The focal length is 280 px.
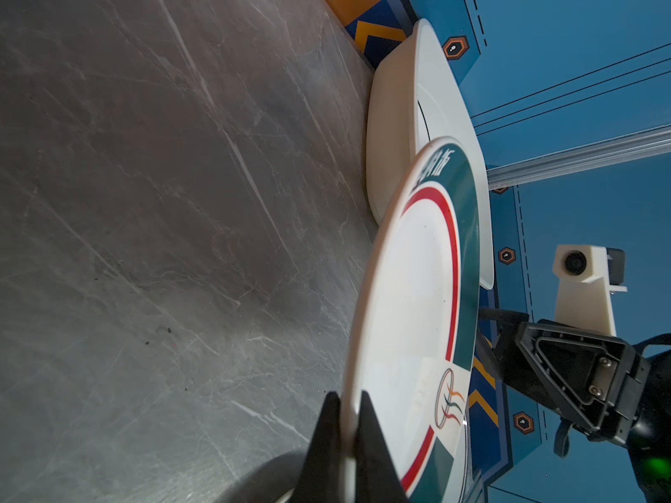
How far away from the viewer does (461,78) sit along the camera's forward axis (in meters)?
0.510

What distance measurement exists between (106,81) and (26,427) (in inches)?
6.86

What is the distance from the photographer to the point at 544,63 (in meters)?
0.470

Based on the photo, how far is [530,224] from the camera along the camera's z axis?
2.453 ft

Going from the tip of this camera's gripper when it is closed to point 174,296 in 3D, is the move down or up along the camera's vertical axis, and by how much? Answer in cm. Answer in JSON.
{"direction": "up", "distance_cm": 2.2}

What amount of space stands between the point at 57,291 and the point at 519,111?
74.5 centimetres

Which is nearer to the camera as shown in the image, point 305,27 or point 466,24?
point 305,27

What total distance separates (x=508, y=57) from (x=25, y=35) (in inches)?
23.37

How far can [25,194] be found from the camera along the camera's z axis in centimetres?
14.3

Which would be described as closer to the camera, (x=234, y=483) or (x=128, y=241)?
(x=128, y=241)

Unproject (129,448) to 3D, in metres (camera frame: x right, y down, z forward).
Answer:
(-0.115, 0.104, 0.165)

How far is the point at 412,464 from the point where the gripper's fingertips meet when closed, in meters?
0.098

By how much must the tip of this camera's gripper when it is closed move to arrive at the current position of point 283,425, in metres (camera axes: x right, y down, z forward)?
(-0.048, 0.091, 0.154)

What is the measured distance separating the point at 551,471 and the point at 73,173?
0.946 m

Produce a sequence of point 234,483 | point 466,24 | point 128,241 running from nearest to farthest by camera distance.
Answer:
point 128,241 < point 234,483 < point 466,24

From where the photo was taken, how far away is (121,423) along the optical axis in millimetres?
164

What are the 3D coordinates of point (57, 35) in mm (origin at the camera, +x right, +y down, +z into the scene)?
(-150, -109, 157)

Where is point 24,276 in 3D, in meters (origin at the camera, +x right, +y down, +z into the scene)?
(-0.147, 0.011, 0.140)

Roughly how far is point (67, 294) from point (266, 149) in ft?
0.566

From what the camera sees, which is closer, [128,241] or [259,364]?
[128,241]

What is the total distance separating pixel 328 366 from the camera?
0.299 m

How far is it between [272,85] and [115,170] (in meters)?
0.165

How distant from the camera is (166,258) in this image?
0.189m

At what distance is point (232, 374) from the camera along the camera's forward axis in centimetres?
21.7

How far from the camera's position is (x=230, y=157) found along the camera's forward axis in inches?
9.15

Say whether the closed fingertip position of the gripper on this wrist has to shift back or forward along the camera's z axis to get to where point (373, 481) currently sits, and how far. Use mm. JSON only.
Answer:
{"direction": "back", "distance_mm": 36}

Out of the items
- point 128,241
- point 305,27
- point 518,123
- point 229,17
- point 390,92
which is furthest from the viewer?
point 518,123
